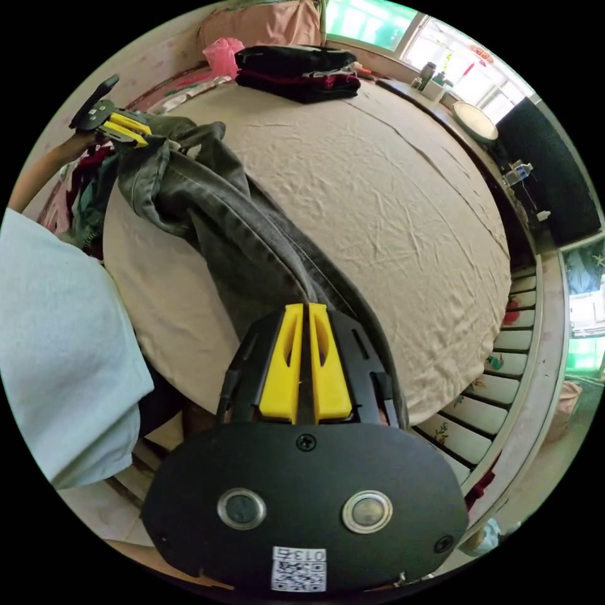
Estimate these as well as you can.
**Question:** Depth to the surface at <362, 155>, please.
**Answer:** 274 mm.

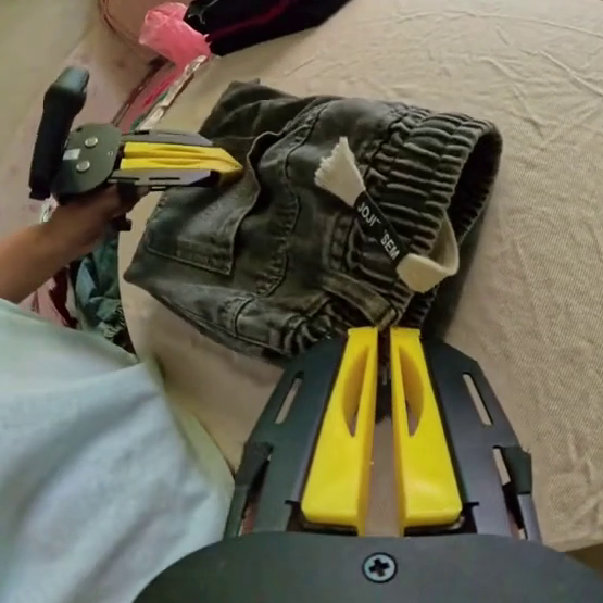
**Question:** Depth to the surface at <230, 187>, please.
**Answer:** 281 mm.

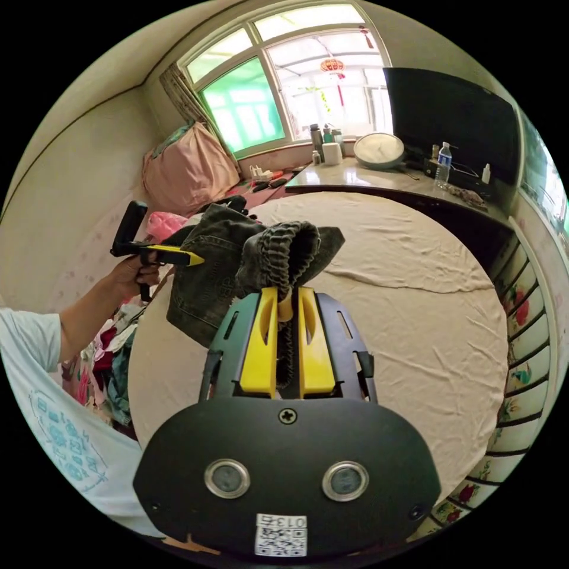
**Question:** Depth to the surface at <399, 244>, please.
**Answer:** 404 mm.

